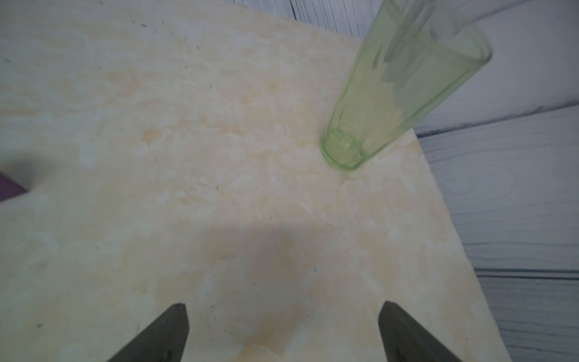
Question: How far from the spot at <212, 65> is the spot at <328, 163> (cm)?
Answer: 18.8cm

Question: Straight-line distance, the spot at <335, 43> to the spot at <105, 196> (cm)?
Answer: 39.5cm

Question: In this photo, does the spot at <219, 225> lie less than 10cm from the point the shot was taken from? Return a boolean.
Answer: false

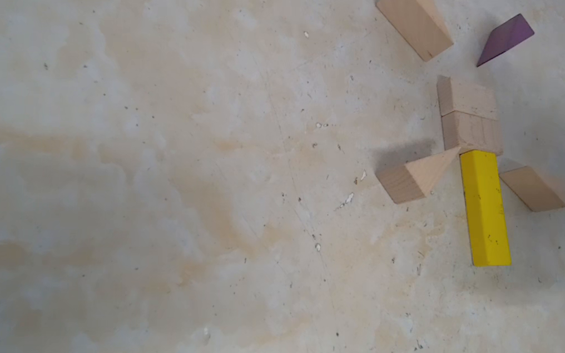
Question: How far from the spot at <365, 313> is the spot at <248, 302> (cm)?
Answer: 8.4cm

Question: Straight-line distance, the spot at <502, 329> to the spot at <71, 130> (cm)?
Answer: 34.3cm

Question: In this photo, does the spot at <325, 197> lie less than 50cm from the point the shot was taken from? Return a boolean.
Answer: true

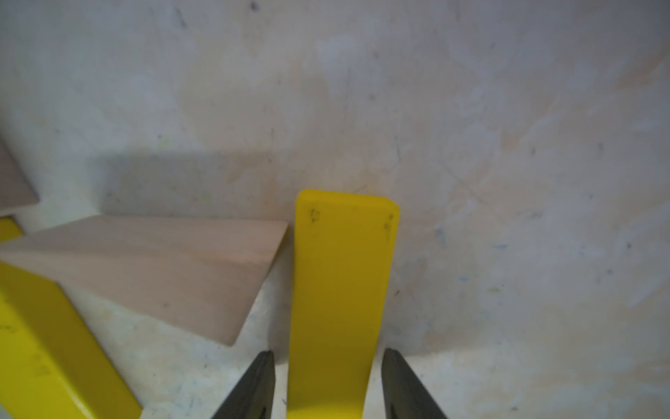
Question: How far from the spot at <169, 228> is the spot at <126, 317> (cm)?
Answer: 4.9cm

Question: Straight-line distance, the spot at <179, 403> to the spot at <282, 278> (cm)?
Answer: 7.7cm

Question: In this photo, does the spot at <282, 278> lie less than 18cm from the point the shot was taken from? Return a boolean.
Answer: true

